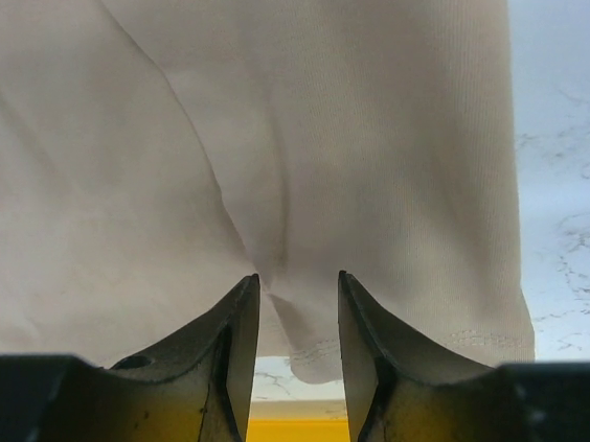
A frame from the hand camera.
The spot at (145, 332) is it farther from camera than the spot at (280, 148)? True or false?
=> True.
what depth is the spot at (188, 88) at
Give it in cm. Just the number.
=> 12.9
Does the spot at (448, 213) appear deeper in the image than the spot at (224, 256)? True or false?
=> False.
What's the depth of the spot at (390, 154) in this frame (cm)? Just the number.
=> 13.4
distance camera the spot at (287, 418)
Give it in cm. Just the number.
=> 25.8
In three-dimensional space, how far apart are the spot at (390, 154) and the spot at (448, 213) (cm)? Just the number.
=> 3.1
